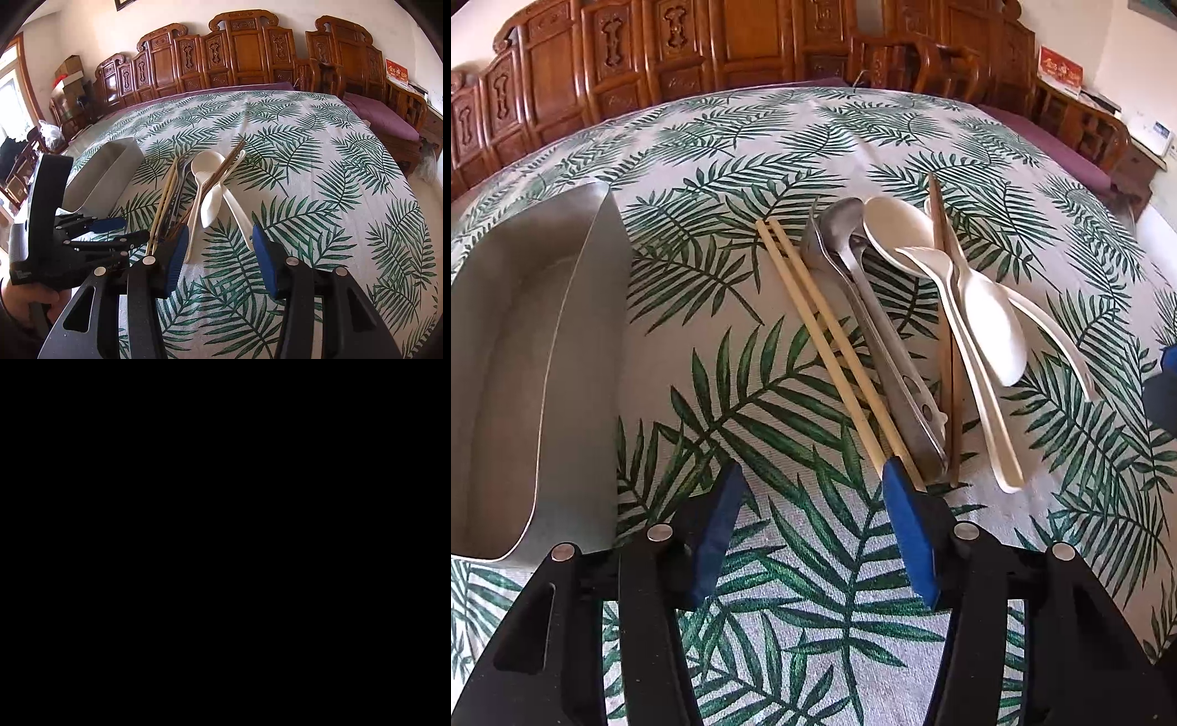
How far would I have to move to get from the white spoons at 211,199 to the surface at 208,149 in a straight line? 5.8 in
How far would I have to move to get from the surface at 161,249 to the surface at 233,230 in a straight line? 4.8 in
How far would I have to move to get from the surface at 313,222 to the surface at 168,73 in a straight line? 58.9 in
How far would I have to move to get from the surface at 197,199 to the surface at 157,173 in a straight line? 5.0 in
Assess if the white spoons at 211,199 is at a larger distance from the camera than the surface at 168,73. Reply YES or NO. NO
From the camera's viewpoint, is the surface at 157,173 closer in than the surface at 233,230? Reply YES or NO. NO
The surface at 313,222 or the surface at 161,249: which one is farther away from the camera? the surface at 313,222
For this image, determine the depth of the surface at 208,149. 12.8 in
